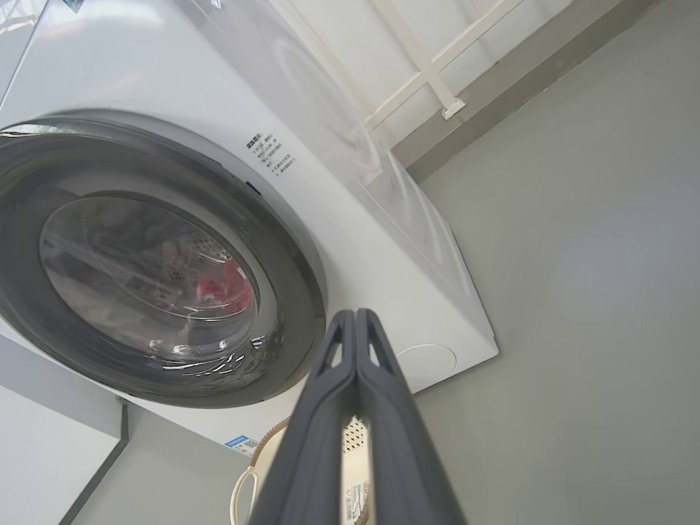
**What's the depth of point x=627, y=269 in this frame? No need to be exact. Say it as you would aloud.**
Fifty centimetres.

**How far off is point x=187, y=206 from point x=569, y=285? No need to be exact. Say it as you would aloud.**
Fifty-four centimetres.

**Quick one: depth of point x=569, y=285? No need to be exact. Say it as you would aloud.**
Fifty-five centimetres.

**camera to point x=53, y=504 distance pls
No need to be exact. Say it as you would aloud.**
One hundred forty-three centimetres.

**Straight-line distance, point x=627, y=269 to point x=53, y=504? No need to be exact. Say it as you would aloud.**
Two hundred fourteen centimetres.

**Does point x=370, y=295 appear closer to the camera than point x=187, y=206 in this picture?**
No.

